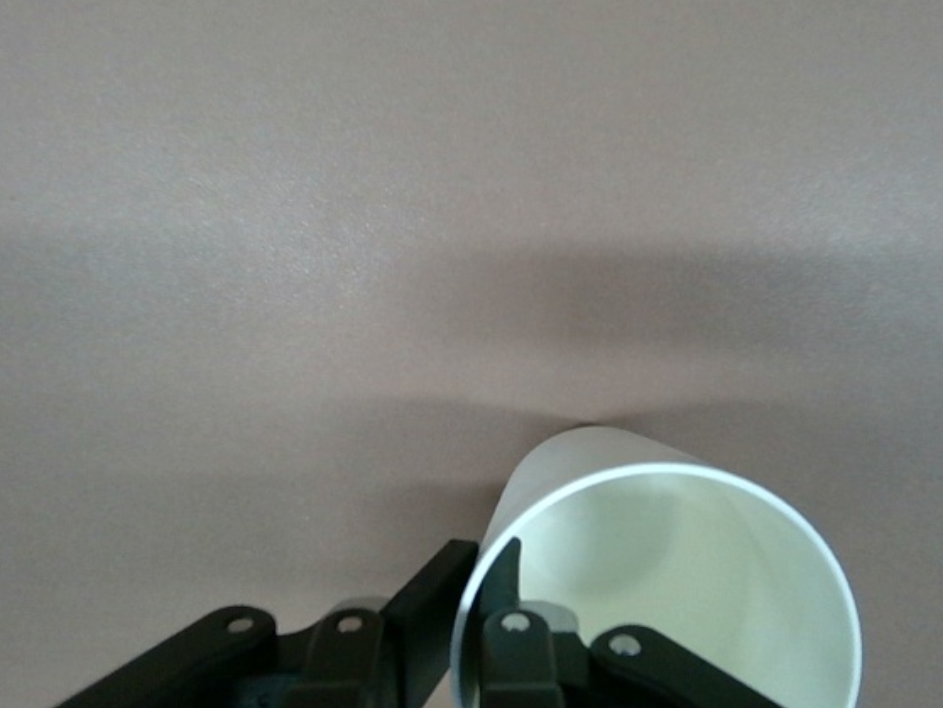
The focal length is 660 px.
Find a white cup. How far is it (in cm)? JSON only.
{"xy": [637, 533], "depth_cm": 20.4}
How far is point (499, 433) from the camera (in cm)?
20.8
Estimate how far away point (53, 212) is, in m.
0.196
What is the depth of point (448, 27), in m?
0.191
